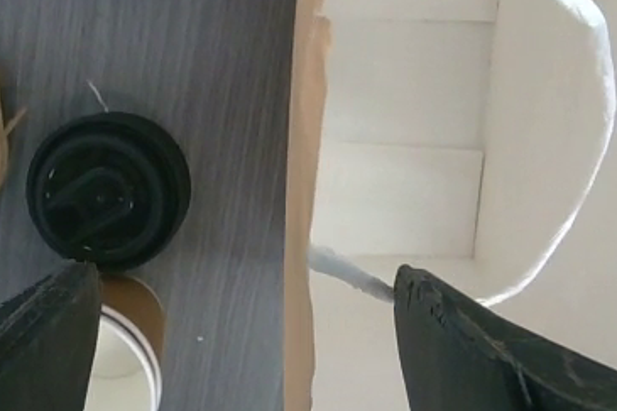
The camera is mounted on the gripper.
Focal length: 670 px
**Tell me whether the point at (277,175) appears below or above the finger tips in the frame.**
above

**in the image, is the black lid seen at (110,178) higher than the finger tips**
yes

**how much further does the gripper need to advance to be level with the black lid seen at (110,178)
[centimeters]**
approximately 15.7 centimeters

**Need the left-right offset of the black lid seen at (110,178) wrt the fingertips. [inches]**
left: 3.0 inches

